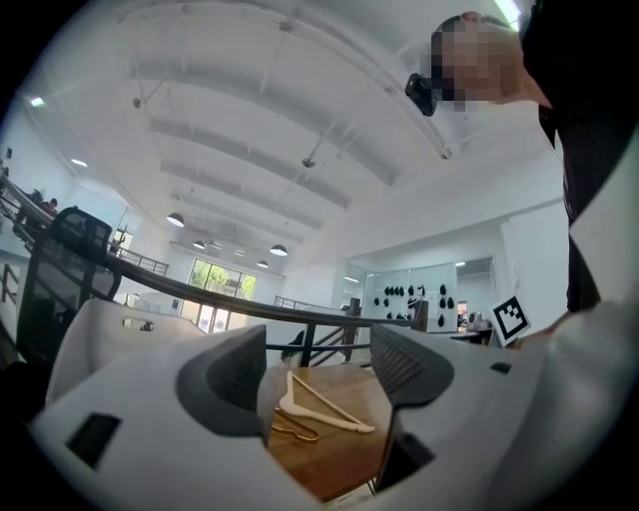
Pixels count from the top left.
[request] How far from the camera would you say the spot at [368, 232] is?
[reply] 3.01 metres.
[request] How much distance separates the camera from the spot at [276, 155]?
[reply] 2.75 metres.
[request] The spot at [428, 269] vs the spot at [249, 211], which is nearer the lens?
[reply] The spot at [428, 269].
